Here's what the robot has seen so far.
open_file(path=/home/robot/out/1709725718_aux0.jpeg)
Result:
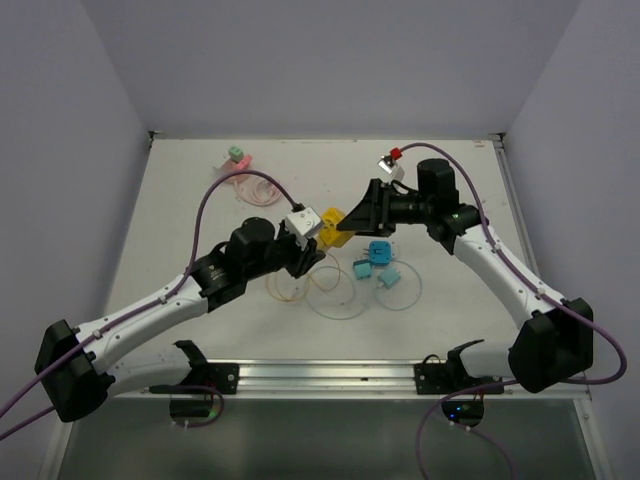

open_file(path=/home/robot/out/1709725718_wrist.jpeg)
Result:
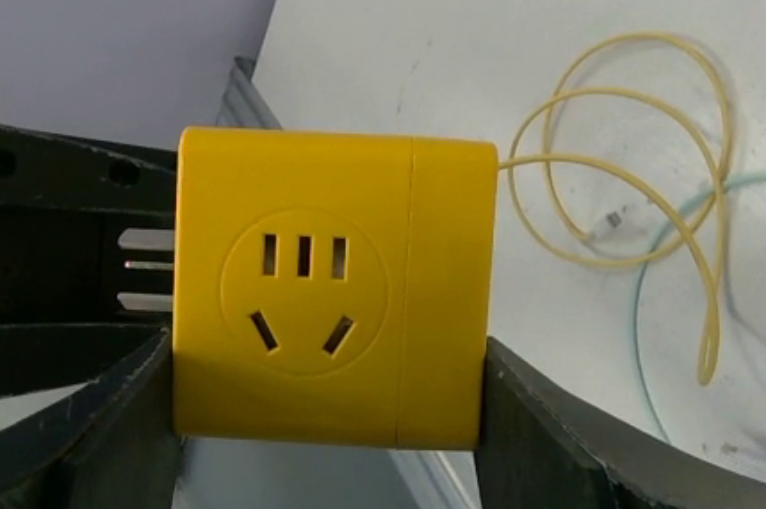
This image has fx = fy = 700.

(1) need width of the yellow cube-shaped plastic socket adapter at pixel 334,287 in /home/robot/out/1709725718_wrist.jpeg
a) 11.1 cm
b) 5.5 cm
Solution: b)
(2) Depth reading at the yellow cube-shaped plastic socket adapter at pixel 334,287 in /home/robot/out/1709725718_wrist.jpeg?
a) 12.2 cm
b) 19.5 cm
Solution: a)
